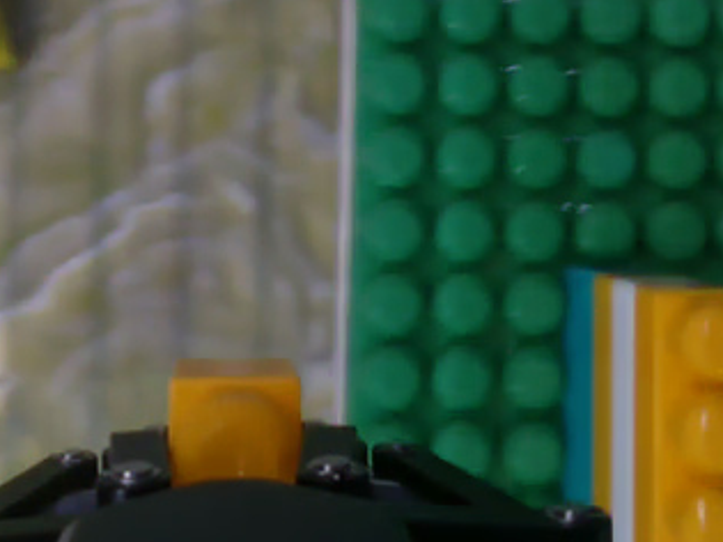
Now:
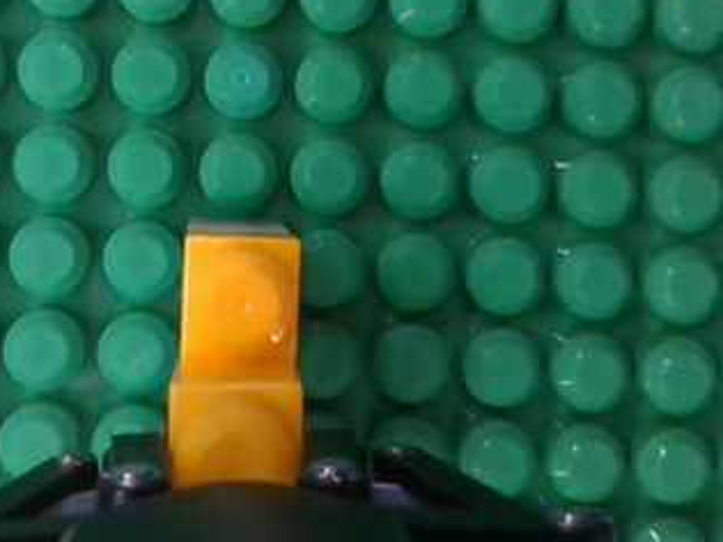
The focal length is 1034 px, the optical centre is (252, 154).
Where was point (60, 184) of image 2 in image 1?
[474, 246]
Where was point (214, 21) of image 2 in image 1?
[585, 114]
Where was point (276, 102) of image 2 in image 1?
[633, 175]
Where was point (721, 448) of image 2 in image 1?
out of view
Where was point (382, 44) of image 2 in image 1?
[713, 126]
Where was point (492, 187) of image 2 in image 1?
out of view
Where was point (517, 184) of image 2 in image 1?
out of view
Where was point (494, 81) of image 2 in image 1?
out of view
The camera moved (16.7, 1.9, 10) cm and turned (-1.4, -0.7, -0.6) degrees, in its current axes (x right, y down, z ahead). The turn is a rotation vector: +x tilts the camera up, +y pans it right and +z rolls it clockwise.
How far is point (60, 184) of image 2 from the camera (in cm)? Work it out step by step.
In image 1: (474, 246)
Lens distortion: small
Without the rotation = (474, 246) rotated by (1.4, 0.7, 0.6) degrees = (486, 223)
Parallax in x = 486 − 60 = 426 px
Pixels from centre = 486 − 252 = 234 px
Depth = (focal length × move right − pixels from centre × move ahead) ÷ parallax = (1034 × 16.7 − 234 × 10) ÷ 426 = (17267.8 − 2340) ÷ 426 = 14927.8 ÷ 426 = 35.0 cm
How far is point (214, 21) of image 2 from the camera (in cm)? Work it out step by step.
In image 1: (585, 114)
Lens distortion: small
Without the rotation = (585, 114) rotated by (1.4, 0.7, 0.6) degrees = (600, 92)
Parallax in x = 600 − 214 = 386 px
Pixels from centre = 600 − 252 = 348 px
Depth = (focal length × move right − pixels from centre × move ahead) ÷ parallax = (1034 × 16.7 − 348 × 10) ÷ 386 = (17267.8 − 3480) ÷ 386 = 13787.8 ÷ 386 = 35.7 cm
